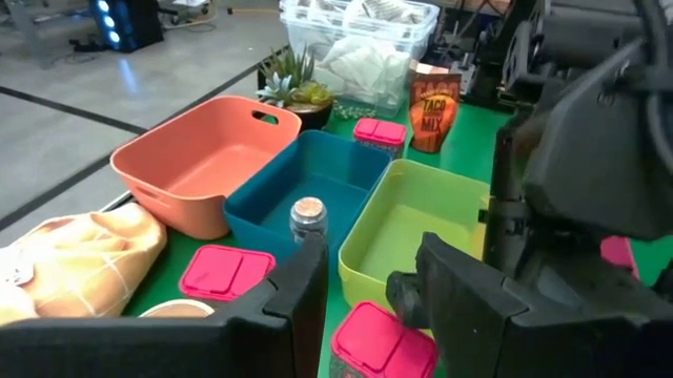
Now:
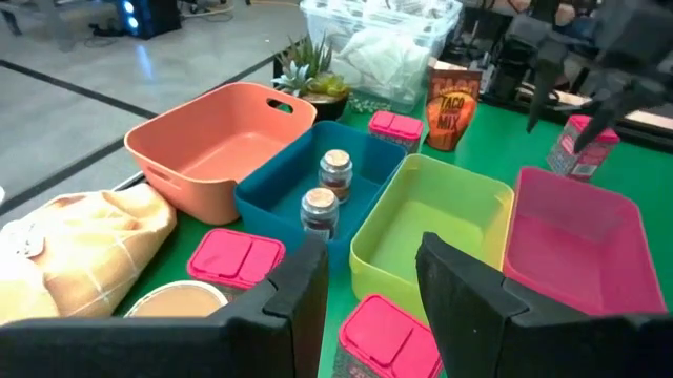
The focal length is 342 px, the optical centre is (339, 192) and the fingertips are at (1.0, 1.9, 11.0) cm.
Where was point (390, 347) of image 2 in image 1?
[381, 353]
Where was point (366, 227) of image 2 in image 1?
[354, 234]
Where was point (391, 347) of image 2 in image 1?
[382, 353]
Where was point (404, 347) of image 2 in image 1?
[395, 352]
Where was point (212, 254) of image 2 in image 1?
[204, 271]
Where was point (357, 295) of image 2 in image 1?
[348, 302]
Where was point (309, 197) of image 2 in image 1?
[298, 208]
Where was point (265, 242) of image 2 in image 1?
[255, 255]
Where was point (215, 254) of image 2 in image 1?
[206, 271]
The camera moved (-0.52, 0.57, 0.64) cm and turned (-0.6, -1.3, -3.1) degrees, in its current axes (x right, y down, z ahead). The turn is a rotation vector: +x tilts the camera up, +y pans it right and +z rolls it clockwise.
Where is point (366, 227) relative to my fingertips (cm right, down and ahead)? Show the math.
In image 1: (354, 234)
Lens distortion: small
With the camera's turn undone = (354, 234) rotated by (0.6, 1.3, 3.1) degrees = (360, 231)
Shift in x = 360 − 366 = -6 px, too small to triangulate
Depth ≈ 33.5 cm
Right of the camera = (x − centre x) × depth ÷ focal length = (366 − 339) × 33.5 ÷ 342 = 2.6 cm
Down from the camera = (y − centre y) × depth ÷ focal length = (227 − 192) × 33.5 ÷ 342 = 3.4 cm
Offset = (right, down, depth) − fingertips = (2.6, 3.4, 33.5) − (1.0, 1.9, 11.0) = (1.6, 1.5, 22.5) cm
Between the fingers? no
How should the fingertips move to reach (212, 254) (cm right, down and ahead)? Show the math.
In image 1: (204, 271)
Lens distortion: small
With the camera's turn undone = (204, 271) rotated by (0.6, 1.3, 3.1) degrees = (209, 259)
Shift in y = 259 − 254 = 5 px, too small to triangulate
Depth ≈ 26.7 cm
Right of the camera = (x − centre x) × depth ÷ focal length = (212 − 339) × 26.7 ÷ 342 = -9.9 cm
Down from the camera = (y − centre y) × depth ÷ focal length = (254 − 192) × 26.7 ÷ 342 = 4.8 cm
Offset = (right, down, depth) − fingertips = (-9.9, 4.8, 26.7) − (1.0, 1.9, 11.0) = (-10.9, 2.9, 15.7) cm
Between the fingers? no
